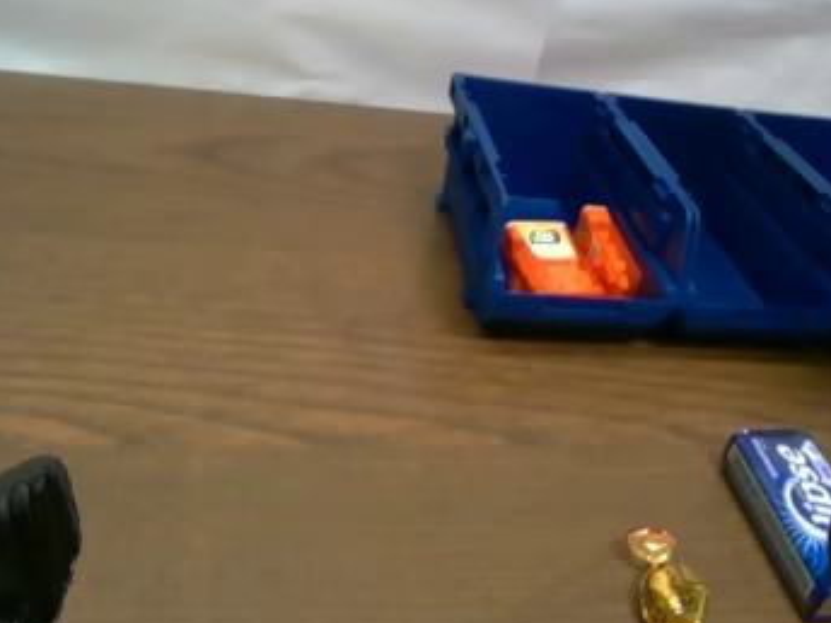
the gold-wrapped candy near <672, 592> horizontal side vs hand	right
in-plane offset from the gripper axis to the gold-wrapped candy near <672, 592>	8cm to the right, 17cm down
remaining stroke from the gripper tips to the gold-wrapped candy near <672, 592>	12cm
